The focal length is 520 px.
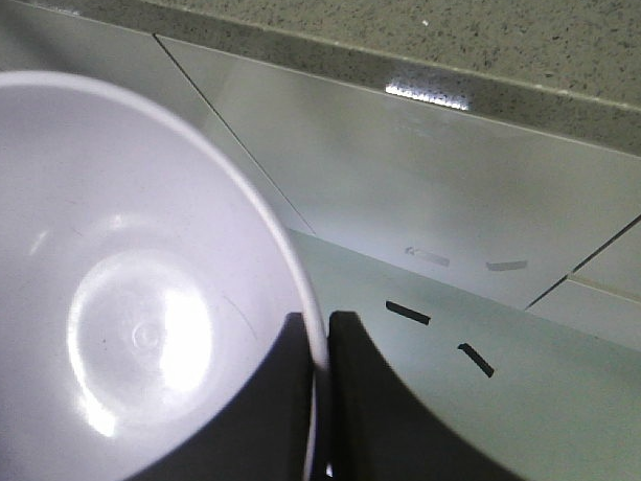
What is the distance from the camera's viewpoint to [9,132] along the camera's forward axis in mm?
125

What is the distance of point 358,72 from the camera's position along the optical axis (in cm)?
34.3

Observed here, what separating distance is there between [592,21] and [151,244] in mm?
267

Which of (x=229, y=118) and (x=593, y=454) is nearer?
(x=229, y=118)

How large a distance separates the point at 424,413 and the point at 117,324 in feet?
0.381

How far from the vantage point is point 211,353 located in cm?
15.9

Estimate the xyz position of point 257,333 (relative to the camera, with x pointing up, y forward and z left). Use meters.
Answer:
(-0.027, 0.151, 0.018)

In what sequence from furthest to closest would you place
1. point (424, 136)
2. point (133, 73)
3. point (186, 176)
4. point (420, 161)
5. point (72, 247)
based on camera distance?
point (133, 73)
point (420, 161)
point (424, 136)
point (72, 247)
point (186, 176)

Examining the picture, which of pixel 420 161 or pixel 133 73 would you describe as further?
pixel 133 73

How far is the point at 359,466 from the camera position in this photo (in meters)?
0.066

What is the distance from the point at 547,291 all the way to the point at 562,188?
38.6 centimetres

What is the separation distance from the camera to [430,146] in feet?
1.420

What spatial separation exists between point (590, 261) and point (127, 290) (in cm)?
56.2

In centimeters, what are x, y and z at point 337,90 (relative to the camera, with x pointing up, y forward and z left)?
(11.4, 39.1, -1.3)

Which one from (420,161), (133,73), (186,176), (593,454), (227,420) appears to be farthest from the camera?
(593,454)

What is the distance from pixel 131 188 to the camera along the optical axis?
14.4cm

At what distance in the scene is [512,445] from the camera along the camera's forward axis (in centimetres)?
100.5

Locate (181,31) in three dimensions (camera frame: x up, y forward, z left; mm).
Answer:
(160, 395, 106)

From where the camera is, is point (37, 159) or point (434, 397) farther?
point (434, 397)

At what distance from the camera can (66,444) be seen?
15.9 centimetres

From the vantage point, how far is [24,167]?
137 millimetres

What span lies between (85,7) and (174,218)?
1.204 ft

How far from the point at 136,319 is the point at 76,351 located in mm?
22
